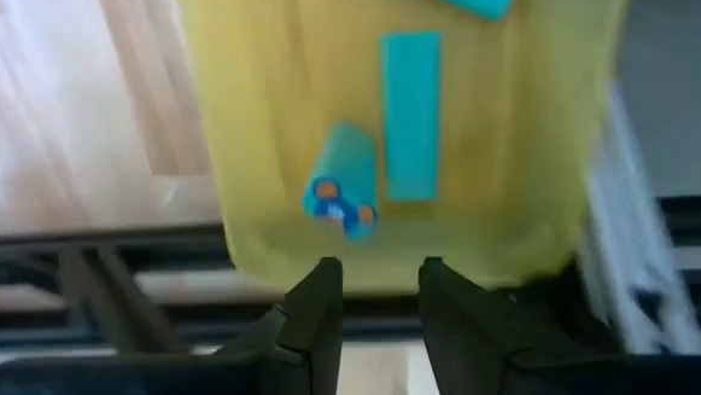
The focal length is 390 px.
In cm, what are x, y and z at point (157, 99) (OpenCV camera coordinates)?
(-9.6, -4.9, 19.4)

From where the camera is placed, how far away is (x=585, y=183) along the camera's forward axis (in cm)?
14.0

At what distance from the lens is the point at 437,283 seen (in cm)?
8.7

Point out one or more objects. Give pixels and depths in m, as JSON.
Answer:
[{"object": "yellow tray", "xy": [258, 128], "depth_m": 0.181}]

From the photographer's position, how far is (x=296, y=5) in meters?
0.175

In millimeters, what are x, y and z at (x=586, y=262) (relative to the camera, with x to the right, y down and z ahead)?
(87, 24, 143)

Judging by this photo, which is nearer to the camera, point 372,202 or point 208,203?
point 372,202

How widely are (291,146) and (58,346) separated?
0.191 m

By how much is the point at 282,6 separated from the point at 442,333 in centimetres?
15.5

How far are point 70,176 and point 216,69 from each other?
131 millimetres

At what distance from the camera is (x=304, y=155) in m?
0.204

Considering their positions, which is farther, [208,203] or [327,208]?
[208,203]

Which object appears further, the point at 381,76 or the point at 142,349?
the point at 381,76

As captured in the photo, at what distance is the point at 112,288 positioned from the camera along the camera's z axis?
0.176 metres

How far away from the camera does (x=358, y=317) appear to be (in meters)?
0.216

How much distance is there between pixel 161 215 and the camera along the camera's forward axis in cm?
22.1

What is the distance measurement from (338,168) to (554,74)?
0.304 feet

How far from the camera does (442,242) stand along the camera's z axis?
18.4 centimetres
